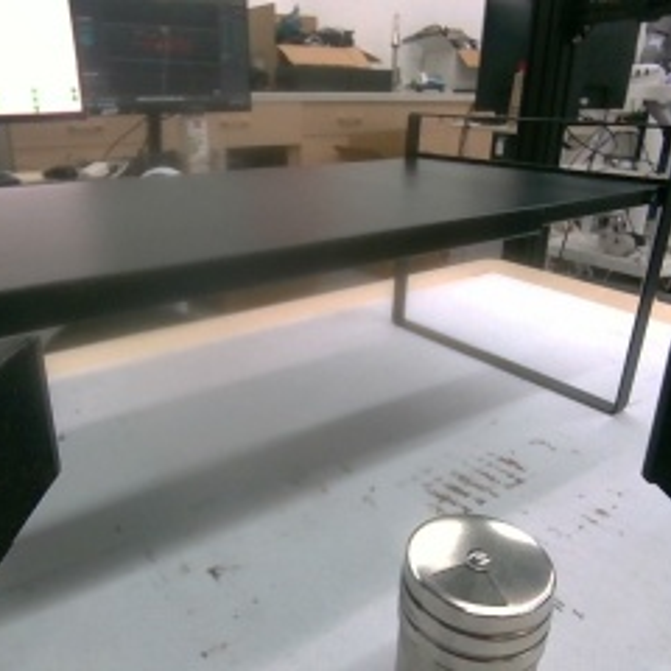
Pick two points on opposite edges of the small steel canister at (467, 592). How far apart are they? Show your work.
True span: about 3.9 cm
Edges: (401, 592), (552, 592)
Span in the image = 552 - 401 = 151 px
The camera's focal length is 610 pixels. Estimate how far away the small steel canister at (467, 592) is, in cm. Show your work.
Depth = focal length * true span / span in the image = 610 * 3.9 / 151 = 15.8 cm
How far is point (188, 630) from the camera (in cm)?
24.0
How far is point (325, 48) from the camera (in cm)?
301.0
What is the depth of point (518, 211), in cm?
28.1
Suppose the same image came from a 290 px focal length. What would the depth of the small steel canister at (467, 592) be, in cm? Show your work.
Depth = focal length * true span / span in the image = 290 * 3.9 / 151 = 7.5 cm
